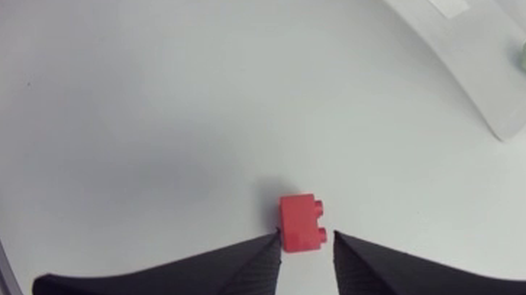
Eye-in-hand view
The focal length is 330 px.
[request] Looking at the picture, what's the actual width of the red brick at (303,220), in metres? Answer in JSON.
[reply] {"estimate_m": 0.023}
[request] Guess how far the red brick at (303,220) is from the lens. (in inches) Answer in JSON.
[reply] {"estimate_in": 6.9}
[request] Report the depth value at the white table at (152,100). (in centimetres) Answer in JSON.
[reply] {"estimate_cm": 22.4}
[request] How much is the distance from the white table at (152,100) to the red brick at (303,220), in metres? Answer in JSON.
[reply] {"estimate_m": 0.145}
